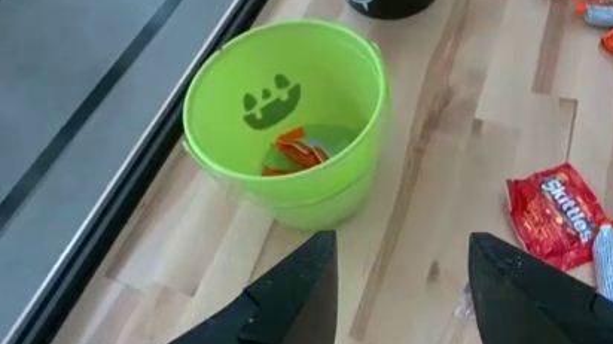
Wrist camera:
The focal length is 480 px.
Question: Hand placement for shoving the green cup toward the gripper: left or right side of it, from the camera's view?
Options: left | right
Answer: left

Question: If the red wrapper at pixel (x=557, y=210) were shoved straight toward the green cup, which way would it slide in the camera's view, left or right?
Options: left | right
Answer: left

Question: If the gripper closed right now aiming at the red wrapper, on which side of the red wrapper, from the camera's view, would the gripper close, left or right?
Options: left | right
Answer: left

